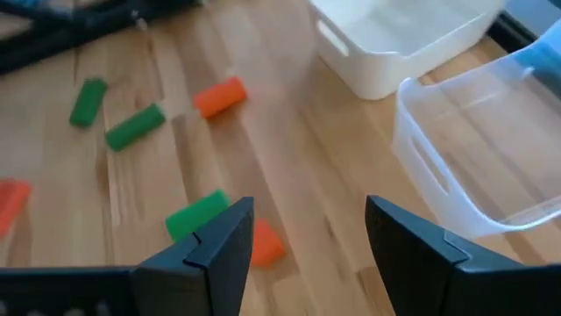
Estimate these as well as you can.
> Am I to the right of the white bin at (x=387, y=39), meaning I should slide left?
Options: Yes | No
No
> What forward advance puts the fingertips level with the green bar at (x=149, y=118)?
Options: 667 mm | 412 mm | 255 mm
255 mm
> The green bar at (x=149, y=118) — left of the gripper or not?
Options: No | Yes
Yes
> Project the fingertip-to-white bin at (x=387, y=39) vector onto the approach axis: how long is it?
Options: 573 mm | 171 mm | 313 mm | 93 mm
313 mm
